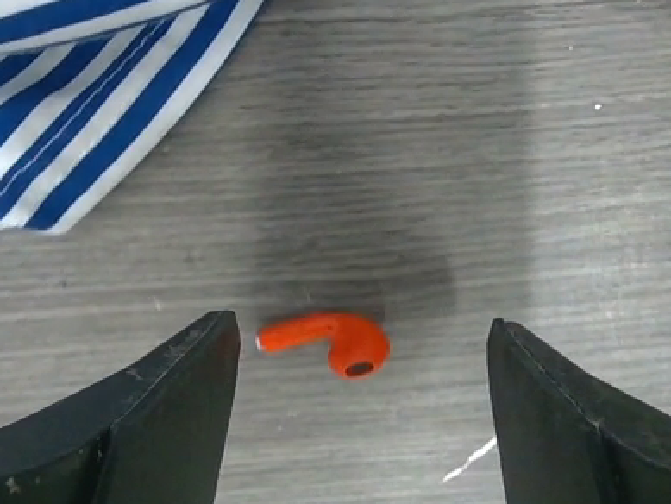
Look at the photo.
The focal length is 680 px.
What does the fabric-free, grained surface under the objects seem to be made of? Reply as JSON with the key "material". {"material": "wood or wood-look laminate"}
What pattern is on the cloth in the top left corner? The cloth has blue and white stripes.
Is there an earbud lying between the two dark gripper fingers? Yes, an earbud lies between the gripper fingers.
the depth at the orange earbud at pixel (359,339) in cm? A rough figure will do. 16 centimetres.
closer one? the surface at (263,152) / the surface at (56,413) The surface at (56,413).
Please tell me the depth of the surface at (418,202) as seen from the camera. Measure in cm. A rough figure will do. 16 centimetres.
